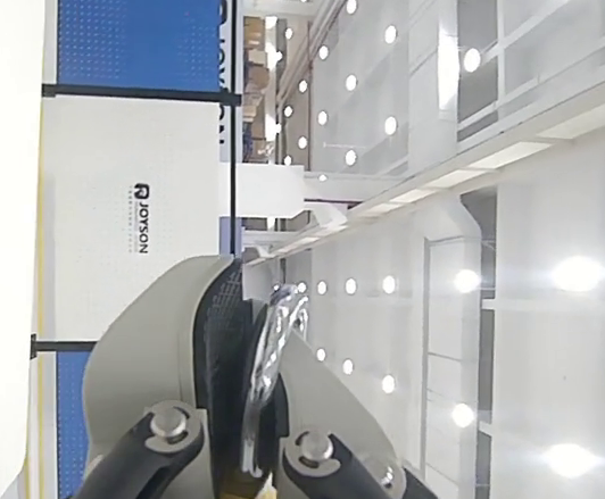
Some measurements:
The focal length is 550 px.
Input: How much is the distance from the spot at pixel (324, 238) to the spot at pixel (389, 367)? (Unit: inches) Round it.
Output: 124
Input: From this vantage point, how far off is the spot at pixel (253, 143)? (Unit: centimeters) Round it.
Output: 1092
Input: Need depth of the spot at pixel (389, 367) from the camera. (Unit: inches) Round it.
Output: 406
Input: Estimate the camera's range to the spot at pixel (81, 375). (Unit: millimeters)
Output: 2914
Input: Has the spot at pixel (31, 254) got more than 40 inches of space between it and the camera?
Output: no
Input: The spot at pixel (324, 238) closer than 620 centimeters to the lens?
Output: no
